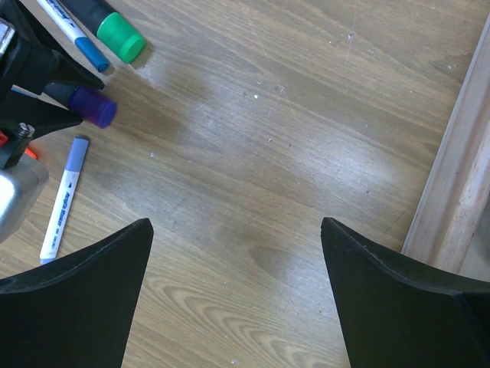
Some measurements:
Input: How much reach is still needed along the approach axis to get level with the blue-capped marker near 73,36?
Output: 18.1 cm.
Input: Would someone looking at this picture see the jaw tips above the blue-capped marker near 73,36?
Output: No.
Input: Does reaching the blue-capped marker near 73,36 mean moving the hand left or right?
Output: Left.
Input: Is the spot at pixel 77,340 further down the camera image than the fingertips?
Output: Yes.
